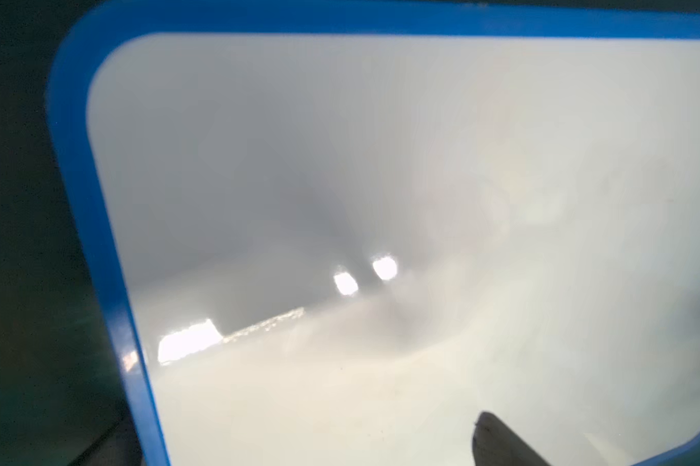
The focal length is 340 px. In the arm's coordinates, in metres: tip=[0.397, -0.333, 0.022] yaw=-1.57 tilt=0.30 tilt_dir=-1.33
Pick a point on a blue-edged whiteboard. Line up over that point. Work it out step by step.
Blue-edged whiteboard: at (413, 213)
Going straight down, the gripper lands at: (298, 379)
Error right in the picture ≈ 0.030 m
Error up in the picture ≈ 0.048 m
Picture right, in the arm's axes = (cos(yaw), sin(yaw)) = (cos(-1.57), sin(-1.57)) = (0.001, -1.000)
Picture up, in the arm's axes = (-sin(yaw), cos(yaw)) = (1.000, 0.001)
Move = error right · picture right + error up · picture up = 0.030 · (0.001, -1.000) + 0.048 · (1.000, 0.001) = (0.048, -0.030) m
Goal = tip + move = (0.397, -0.333) + (0.048, -0.030) = (0.445, -0.363) m
Length of the move = √(0.048² + (-0.030)²) = 0.057 m
Lined up before moving (within 0.02 m)? 0.057 ≥ 0.02, so no
